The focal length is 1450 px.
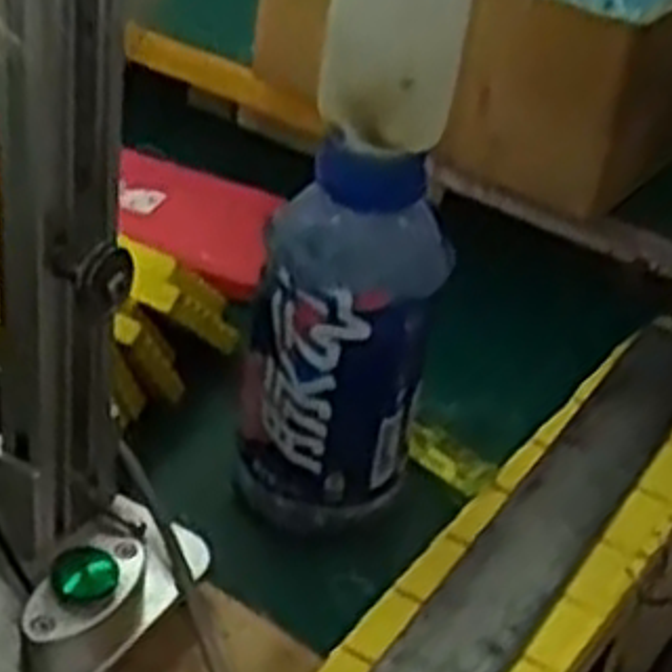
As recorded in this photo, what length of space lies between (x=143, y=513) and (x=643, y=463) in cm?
22.2

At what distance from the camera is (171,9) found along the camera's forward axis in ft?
3.179

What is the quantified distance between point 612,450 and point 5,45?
1.080ft

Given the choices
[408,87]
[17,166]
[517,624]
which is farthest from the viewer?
[517,624]

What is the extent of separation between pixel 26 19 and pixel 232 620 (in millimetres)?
236

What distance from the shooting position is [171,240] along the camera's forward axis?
73.9cm

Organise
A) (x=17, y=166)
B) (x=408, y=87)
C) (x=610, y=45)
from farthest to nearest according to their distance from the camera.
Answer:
1. (x=610, y=45)
2. (x=408, y=87)
3. (x=17, y=166)

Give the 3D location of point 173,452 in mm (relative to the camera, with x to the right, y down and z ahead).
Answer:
(-71, 51, 631)

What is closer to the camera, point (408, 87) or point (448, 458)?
point (408, 87)

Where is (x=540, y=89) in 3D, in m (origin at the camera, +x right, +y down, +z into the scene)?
(0.087, -0.104, 0.630)

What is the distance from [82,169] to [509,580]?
23.0cm

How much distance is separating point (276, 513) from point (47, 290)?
6.28 inches

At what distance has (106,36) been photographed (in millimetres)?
439

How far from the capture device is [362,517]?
0.588 metres

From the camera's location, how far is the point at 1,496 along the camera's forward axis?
1.667 feet

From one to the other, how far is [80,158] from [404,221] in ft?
0.429

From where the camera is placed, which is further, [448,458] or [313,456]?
[448,458]

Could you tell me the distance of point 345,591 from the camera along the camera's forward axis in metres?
0.553

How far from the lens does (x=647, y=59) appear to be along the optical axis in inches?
24.09

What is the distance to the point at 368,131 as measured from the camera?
1.649 ft

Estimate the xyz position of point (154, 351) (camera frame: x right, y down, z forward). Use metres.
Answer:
(-0.076, 0.007, 0.601)

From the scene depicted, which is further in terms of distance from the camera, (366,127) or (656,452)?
(656,452)

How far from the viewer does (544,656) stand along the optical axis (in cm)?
52.8
